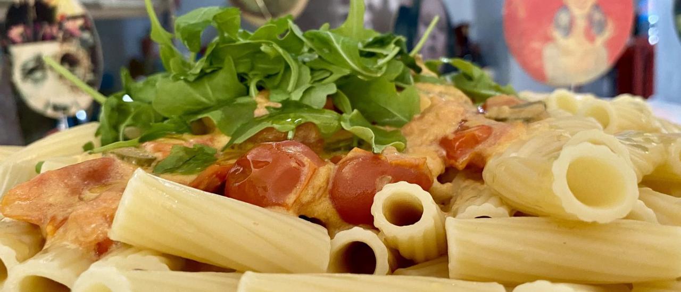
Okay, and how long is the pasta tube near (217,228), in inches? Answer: 1.6
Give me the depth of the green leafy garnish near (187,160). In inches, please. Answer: 6.8
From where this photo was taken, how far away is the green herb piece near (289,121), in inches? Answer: 7.1
